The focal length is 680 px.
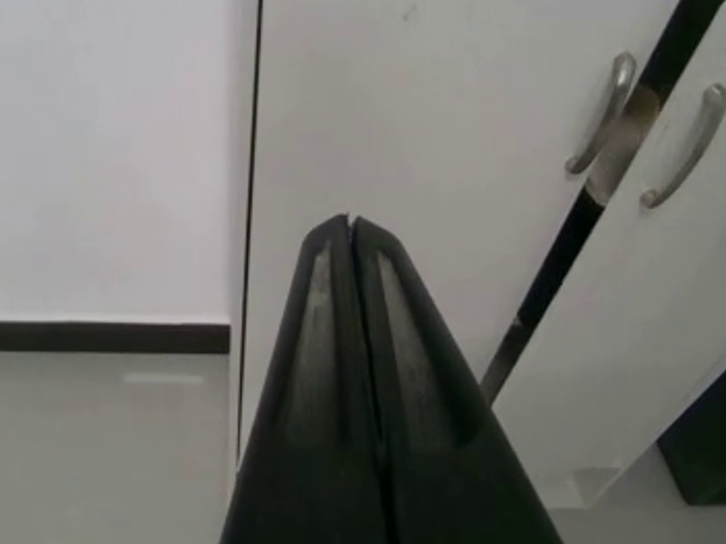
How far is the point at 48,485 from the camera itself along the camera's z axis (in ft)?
3.16

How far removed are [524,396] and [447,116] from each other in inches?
16.97

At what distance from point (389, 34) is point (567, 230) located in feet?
0.96

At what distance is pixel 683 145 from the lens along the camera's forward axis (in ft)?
1.77

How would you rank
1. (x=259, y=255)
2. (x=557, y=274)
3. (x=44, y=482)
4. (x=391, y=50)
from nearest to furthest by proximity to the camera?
1. (x=391, y=50)
2. (x=259, y=255)
3. (x=557, y=274)
4. (x=44, y=482)

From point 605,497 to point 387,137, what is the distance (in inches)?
34.47

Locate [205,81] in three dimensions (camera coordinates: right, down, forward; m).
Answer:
(-0.187, -0.225, 0.778)

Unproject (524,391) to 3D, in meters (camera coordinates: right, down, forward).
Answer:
(0.183, 0.138, 0.800)

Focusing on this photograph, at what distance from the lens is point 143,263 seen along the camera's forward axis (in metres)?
0.98

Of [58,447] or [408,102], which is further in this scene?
[58,447]

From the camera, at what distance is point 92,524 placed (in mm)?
943

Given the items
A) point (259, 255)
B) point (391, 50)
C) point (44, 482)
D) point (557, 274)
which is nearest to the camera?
point (391, 50)

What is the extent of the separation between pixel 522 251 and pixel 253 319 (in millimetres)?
250

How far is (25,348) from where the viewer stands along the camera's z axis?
3.538 feet

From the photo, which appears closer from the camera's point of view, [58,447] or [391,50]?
[391,50]

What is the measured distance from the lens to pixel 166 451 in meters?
1.03

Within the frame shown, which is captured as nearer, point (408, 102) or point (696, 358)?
point (408, 102)

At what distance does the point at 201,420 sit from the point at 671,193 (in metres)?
0.78

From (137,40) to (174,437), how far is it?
0.62 metres

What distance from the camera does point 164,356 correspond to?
44.56 inches

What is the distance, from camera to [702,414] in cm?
109.6

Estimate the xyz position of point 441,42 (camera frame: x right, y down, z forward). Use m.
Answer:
(0.049, -0.148, 0.438)

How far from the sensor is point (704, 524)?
1140 millimetres
